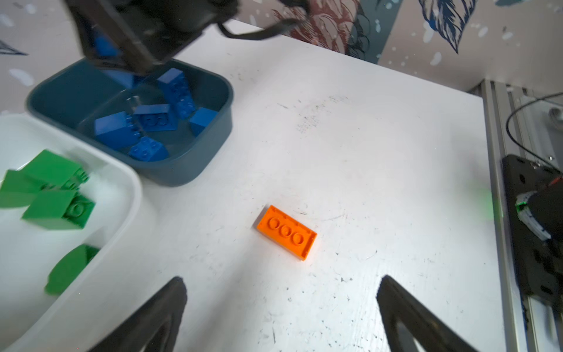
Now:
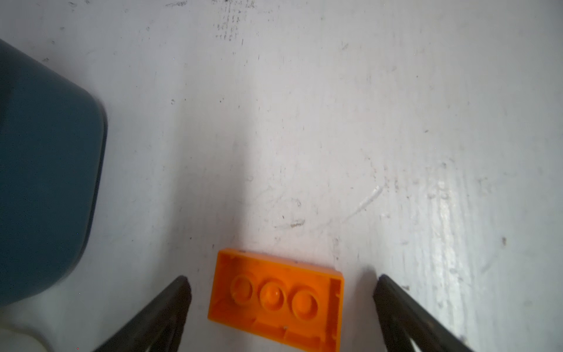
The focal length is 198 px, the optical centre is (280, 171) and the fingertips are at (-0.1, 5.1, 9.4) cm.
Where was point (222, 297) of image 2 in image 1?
[265, 222]
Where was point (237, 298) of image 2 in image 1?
[271, 225]
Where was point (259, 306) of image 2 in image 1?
[279, 232]
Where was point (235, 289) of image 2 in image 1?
[271, 222]
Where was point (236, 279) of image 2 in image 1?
[274, 218]
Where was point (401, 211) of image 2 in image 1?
[345, 226]
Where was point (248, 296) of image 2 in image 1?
[276, 226]
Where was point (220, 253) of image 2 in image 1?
[271, 205]
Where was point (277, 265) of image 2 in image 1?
[292, 220]
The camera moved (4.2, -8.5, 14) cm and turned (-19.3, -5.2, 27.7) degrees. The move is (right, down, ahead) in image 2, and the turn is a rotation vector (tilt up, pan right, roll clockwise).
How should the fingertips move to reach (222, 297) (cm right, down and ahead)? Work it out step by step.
In image 1: (265, 222)
Lens distortion: small
Without the rotation = (265, 222) rotated by (19.3, 5.2, -27.7) degrees = (292, 153)
Disparity in y = 153 − 297 = -144 px
Pixels from centre = 153 − 171 = -18 px
Depth = (focal length × move down − pixels from centre × move ahead) ÷ disparity = (198 × (-8.5) − (-18) × 14) ÷ (-144) = (-1683 − (-252)) ÷ (-144) = -1431 ÷ (-144) = 9.9 cm
Right of the camera ≈ -2.9 cm
Down from the camera ≈ 5.9 cm
From the fingertips = (right, down, depth) − fingertips = (-2.9, 5.9, 9.9) − (-0.1, 5.1, 9.4) = (-2.8, 0.8, 0.5) cm
Would the fingertips close on that exact spot? maybe
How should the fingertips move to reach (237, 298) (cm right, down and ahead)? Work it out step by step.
In image 1: (271, 225)
Lens distortion: small
Without the rotation = (271, 225) rotated by (19.3, 5.2, -27.7) degrees = (298, 153)
Disparity in y = 153 − 298 = -145 px
Pixels from centre = 153 − 171 = -18 px
Depth = (focal length × move down − pixels from centre × move ahead) ÷ disparity = (198 × (-8.5) − (-18) × 14) ÷ (-145) = (-1683 − (-252)) ÷ (-145) = -1431 ÷ (-145) = 9.9 cm
Right of the camera ≈ -2.1 cm
Down from the camera ≈ 5.9 cm
From the fingertips = (right, down, depth) − fingertips = (-2.1, 5.9, 9.9) − (-0.1, 5.1, 9.4) = (-2.0, 0.8, 0.5) cm
Would the fingertips close on that exact spot? maybe
